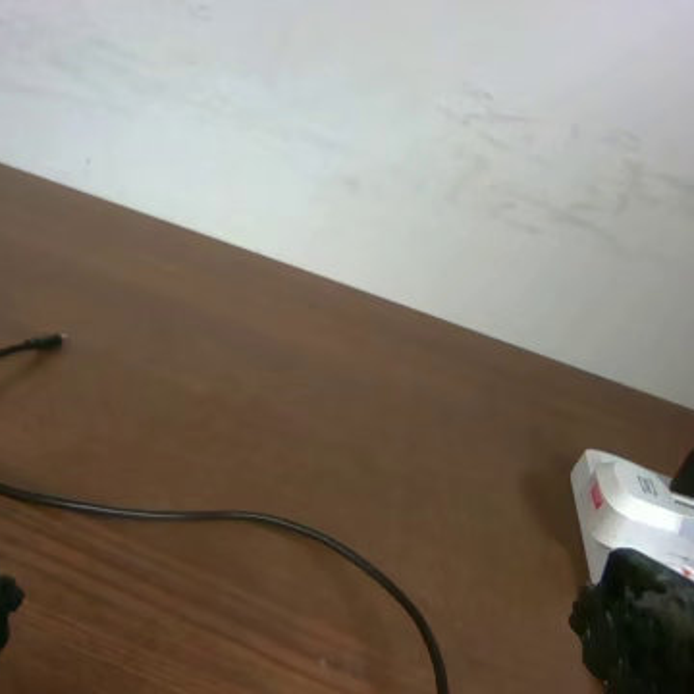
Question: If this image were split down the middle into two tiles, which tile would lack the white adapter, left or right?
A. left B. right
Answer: A

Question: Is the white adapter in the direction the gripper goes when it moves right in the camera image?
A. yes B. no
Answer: A

